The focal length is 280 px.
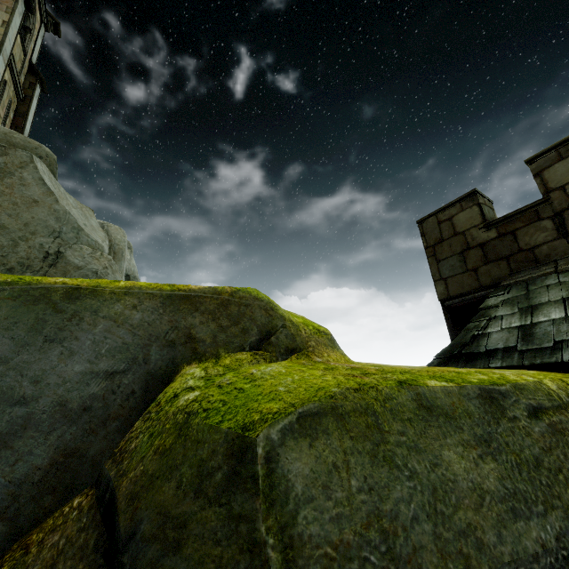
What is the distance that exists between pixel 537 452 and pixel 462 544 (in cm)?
74

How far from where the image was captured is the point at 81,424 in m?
1.97

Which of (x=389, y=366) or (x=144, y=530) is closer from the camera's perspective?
(x=144, y=530)

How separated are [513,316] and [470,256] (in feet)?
5.25

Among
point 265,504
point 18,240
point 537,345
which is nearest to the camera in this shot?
point 265,504

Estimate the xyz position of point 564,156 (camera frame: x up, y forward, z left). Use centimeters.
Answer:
(205, 458, -450)

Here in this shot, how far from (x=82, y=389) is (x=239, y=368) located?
1.13 m

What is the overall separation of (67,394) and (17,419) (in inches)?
11.1

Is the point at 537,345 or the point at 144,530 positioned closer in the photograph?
the point at 144,530

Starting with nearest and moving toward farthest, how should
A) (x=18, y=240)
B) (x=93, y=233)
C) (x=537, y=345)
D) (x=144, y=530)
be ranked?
(x=144, y=530)
(x=537, y=345)
(x=18, y=240)
(x=93, y=233)

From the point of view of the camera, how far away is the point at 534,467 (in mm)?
1478

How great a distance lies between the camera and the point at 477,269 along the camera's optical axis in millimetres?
5500

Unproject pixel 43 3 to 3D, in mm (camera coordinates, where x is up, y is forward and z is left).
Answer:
(15361, 15531, 13177)

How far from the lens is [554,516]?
1.35 metres

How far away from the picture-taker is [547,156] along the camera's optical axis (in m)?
4.76

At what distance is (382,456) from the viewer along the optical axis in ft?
4.44

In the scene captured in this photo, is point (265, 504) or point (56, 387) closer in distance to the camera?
point (265, 504)

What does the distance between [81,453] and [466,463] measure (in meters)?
2.34

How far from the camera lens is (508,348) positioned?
4.08m

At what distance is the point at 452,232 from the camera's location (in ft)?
19.6

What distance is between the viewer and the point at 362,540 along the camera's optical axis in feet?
3.64

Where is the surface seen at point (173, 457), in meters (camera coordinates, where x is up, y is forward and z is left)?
(-0.83, 1.36, 0.53)

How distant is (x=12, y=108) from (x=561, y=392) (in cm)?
2129
